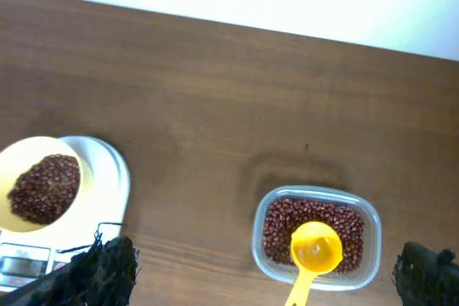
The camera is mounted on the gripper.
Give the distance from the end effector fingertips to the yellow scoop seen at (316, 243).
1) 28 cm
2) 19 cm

1

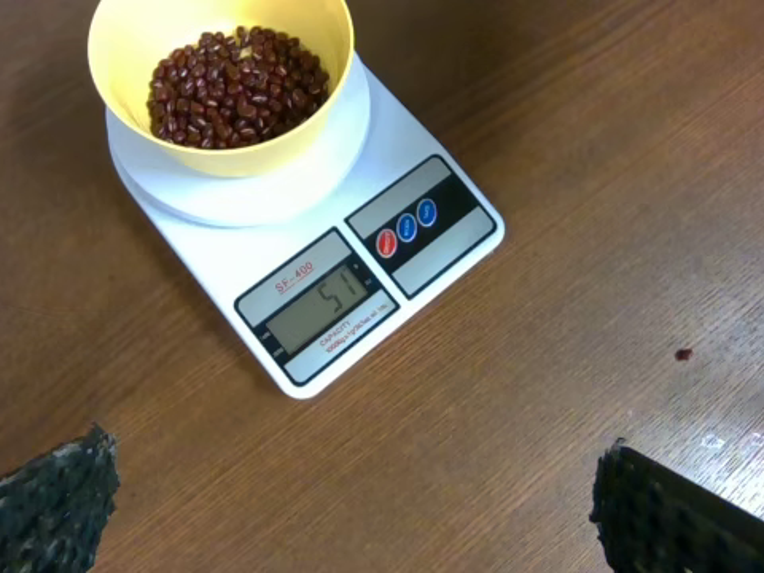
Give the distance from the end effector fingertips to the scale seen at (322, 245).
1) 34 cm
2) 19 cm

2

